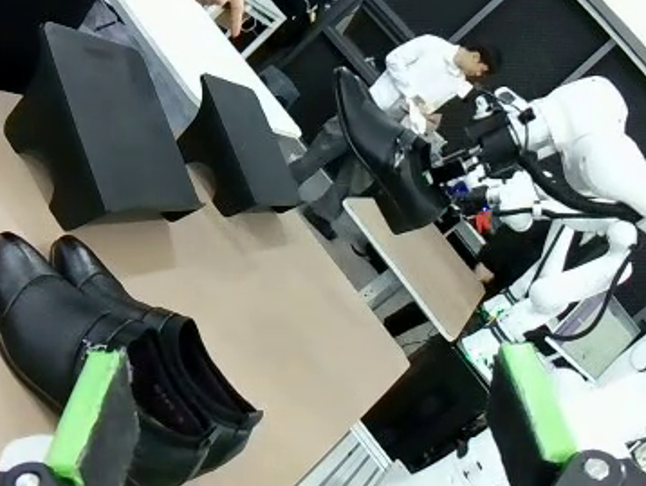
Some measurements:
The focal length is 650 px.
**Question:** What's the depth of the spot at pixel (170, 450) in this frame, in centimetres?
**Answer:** 47.9 centimetres

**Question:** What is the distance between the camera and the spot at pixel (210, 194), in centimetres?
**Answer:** 106.3 centimetres

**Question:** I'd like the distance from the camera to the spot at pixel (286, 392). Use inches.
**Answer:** 33.0 inches

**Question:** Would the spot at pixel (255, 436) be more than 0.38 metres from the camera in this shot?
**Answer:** yes

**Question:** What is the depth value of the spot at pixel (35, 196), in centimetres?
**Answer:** 68.2 centimetres

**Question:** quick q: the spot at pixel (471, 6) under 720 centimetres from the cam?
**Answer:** yes

